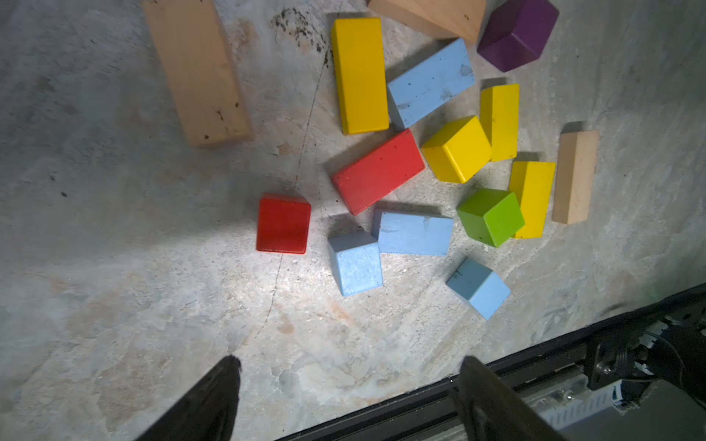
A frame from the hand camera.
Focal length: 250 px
From this vantage point, how far off is the blue cube seen at 356,263? Measure in centimetres. No need to be exact. -> about 16 cm
From this vantage point, how far off is the point at 235,340? Measure in centimetres. No need to be exact. -> about 18 cm
From this vantage point, how far off is the point at 265,133? Measure in centimetres. No need to be exact. -> about 16 cm
From this vantage point, how far off is the point at 303,186? Measure in centimetres. No need to be exact. -> about 17 cm
From this vantage point, how far off is the point at 588,301? Measure in centimetres. No need to be exact. -> about 28 cm
